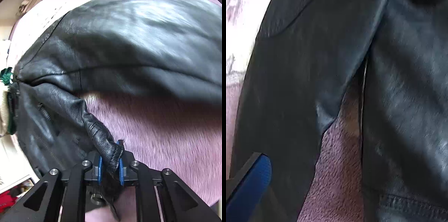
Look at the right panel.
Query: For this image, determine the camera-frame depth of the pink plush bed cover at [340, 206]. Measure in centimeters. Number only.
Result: 19.8
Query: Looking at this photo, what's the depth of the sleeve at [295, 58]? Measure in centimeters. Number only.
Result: 19.6
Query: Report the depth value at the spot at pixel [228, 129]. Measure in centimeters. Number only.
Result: 30.4
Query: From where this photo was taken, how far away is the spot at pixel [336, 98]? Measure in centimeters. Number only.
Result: 17.8
